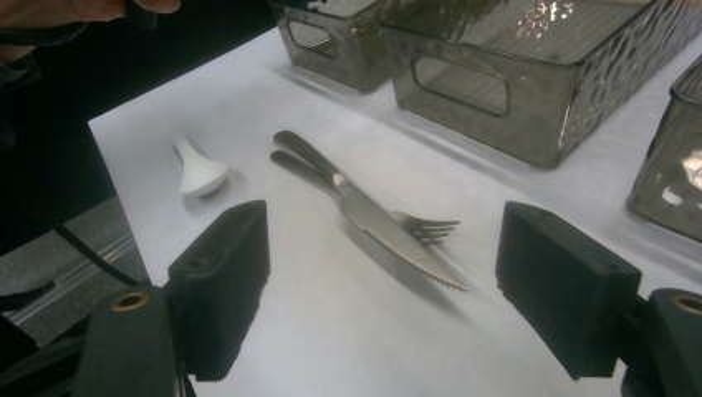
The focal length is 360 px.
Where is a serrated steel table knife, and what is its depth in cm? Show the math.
Position in the image: (365, 212)
Edges: (357, 227), (376, 206)
Size in pixels = √((376 - 357)² + (227 - 206)²) = 28 px
True size ≈ 1.9 cm
Depth = focal length · true size / size in pixels = 360 · 1.9 / 28 = 24.4 cm
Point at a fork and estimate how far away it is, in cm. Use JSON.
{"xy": [427, 230], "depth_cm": 22.6}
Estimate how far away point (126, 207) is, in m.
0.321
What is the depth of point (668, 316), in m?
0.059
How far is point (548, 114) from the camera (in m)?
0.208
